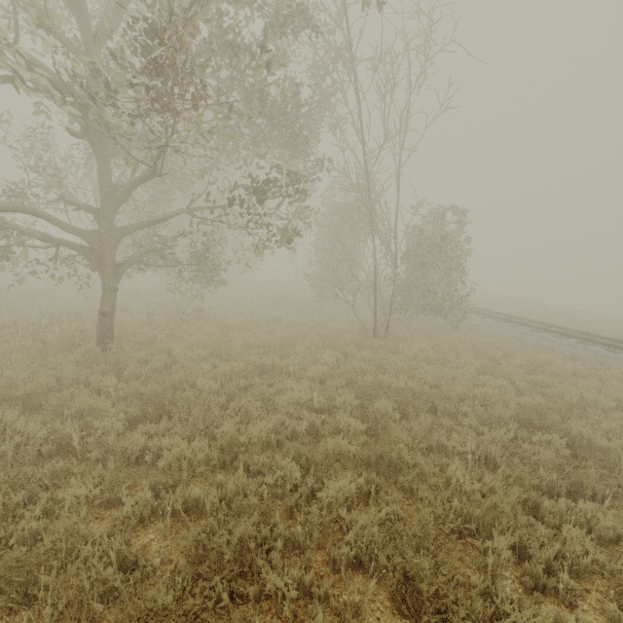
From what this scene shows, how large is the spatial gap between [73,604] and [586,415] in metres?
9.52

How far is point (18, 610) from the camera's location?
2818 mm

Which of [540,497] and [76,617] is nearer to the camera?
[76,617]

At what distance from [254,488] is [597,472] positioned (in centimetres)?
526

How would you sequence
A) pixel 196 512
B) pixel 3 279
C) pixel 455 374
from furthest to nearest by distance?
1. pixel 3 279
2. pixel 455 374
3. pixel 196 512

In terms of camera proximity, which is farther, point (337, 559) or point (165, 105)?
point (165, 105)

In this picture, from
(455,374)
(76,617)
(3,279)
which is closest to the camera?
(76,617)

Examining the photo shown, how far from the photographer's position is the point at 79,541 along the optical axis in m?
3.19

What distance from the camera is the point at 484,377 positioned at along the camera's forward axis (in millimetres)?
9008

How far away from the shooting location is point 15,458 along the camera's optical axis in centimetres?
454

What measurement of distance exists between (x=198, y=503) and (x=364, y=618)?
7.36ft

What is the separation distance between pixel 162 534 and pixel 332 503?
2027mm

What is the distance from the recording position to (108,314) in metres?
8.08

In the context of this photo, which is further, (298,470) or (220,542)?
(298,470)

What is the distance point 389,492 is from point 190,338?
736 cm

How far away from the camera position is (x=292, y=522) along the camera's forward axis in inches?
157

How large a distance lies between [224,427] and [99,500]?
1.83 meters

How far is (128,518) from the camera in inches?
151

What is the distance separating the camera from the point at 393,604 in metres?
2.87

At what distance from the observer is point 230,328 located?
11.4m

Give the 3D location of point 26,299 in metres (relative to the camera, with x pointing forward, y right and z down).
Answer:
(13.12, -11.99, -0.51)

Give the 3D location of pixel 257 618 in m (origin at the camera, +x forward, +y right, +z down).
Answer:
(2.65, -0.46, 2.61)
